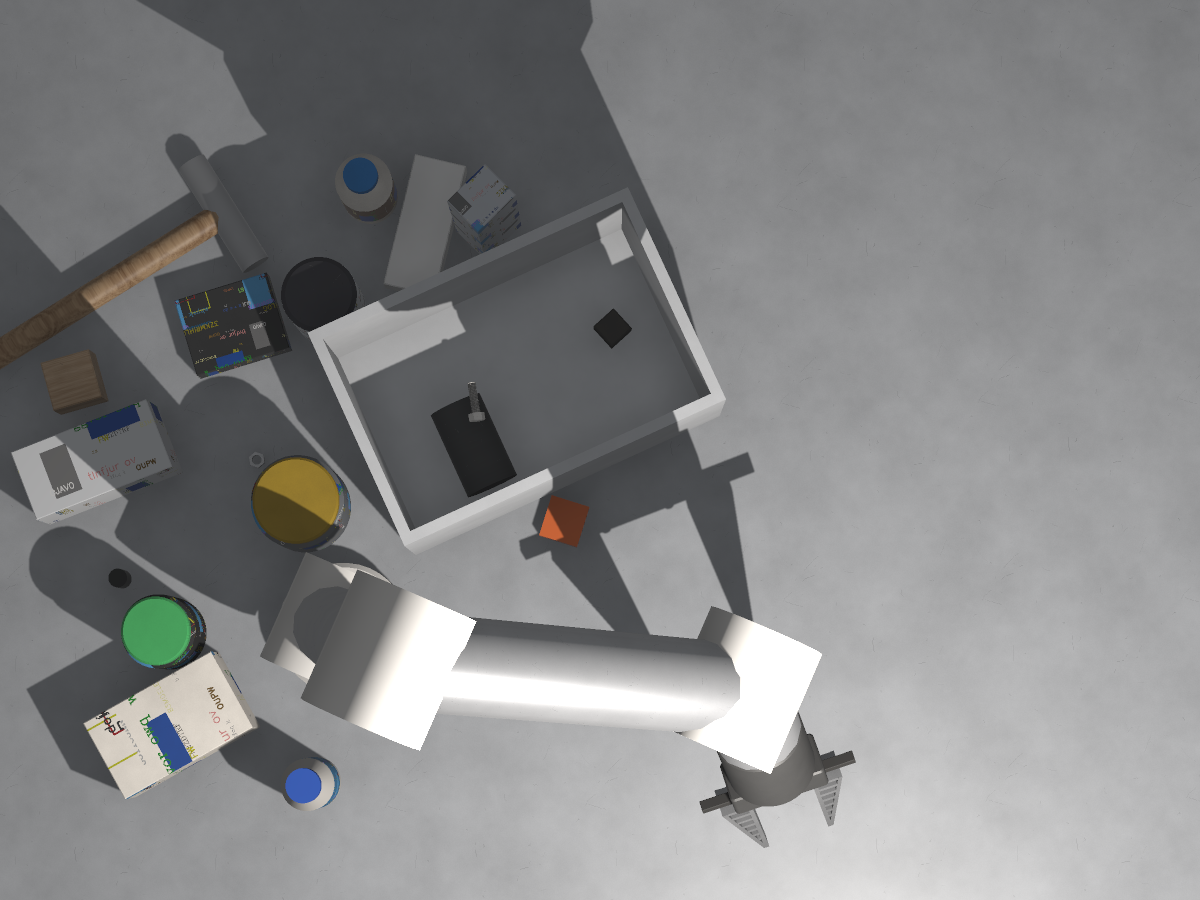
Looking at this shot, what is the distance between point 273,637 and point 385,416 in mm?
285

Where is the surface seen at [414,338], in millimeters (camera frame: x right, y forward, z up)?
(-167, 3076, 100)

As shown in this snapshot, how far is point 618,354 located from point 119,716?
54.8 cm

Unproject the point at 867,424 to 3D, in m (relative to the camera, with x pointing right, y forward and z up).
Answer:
(0.241, 3.072, 0.023)

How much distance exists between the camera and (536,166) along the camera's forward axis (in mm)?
3090

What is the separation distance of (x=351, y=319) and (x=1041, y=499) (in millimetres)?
647

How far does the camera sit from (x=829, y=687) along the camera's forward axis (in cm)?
305.4

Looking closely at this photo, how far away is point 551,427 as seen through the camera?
3069 mm

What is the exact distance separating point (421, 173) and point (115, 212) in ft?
0.926

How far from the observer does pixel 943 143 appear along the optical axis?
10.140 feet

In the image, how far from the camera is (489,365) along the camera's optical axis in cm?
307.4

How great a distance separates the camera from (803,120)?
309.3 centimetres

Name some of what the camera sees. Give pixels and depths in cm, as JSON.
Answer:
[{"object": "bottle", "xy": [310, 783], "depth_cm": 292.2}, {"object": "block", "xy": [564, 521], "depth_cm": 304.8}]

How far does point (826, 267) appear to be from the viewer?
10.113 feet

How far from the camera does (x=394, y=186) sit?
3.039 m
